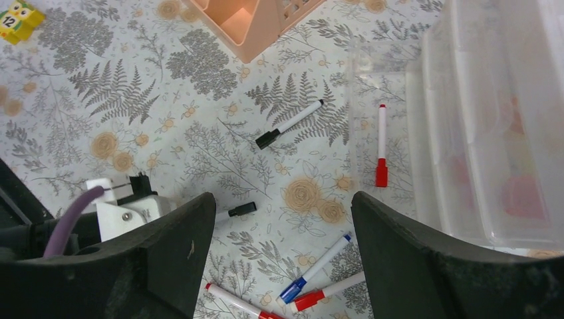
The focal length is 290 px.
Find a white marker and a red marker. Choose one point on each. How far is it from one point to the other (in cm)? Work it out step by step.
White marker: pixel (271, 135), depth ≈ 37.3 cm
Red marker: pixel (380, 169), depth ≈ 33.9 cm
Gap across the image ≈ 13.8 cm
Depth gap = 37.3 - 33.9 = 3.4 cm
Straight-line distance = √(gap across the image² + depth gap²) = √(13.8² + 3.4²) = 14.2 cm
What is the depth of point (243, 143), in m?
0.39
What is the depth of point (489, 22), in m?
0.21
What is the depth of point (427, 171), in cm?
35.2
